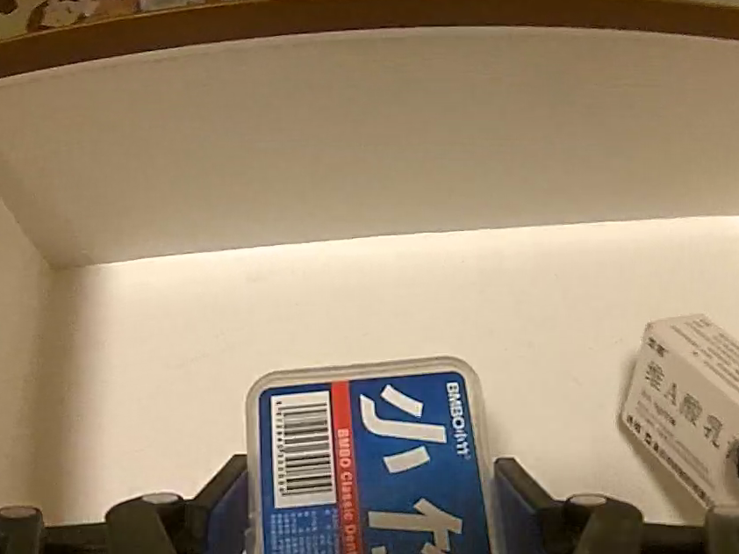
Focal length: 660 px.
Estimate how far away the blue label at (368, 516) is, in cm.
13.5
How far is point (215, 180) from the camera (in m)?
0.213
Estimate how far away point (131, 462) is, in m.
0.215
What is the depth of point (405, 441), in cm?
13.6
